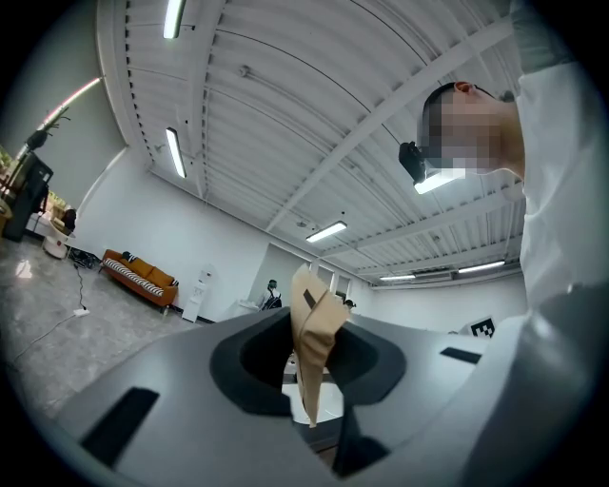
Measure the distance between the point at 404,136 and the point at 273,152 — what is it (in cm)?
167.4

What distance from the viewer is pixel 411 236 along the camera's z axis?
2.604 metres

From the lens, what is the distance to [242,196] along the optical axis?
300.4cm

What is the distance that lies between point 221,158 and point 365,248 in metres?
3.798

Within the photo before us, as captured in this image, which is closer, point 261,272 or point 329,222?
point 329,222

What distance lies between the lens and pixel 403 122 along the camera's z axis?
103.4cm

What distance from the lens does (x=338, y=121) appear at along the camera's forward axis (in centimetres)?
126.3

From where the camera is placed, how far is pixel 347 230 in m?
3.127

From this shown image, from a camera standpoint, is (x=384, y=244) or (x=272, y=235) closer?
(x=384, y=244)

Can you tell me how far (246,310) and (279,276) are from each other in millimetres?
1343

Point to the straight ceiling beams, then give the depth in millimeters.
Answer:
(370, 122), 1051 millimeters

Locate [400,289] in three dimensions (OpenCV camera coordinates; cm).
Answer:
(342.1, 174.4, 445.8)

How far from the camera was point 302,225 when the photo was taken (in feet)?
9.011

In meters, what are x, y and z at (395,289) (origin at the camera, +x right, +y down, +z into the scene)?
(3.322, 1.782, 4.611)

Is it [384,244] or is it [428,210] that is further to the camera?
[384,244]

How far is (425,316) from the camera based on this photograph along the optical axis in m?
3.428

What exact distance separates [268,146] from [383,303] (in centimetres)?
590.2

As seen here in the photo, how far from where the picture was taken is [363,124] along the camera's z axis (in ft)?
3.737
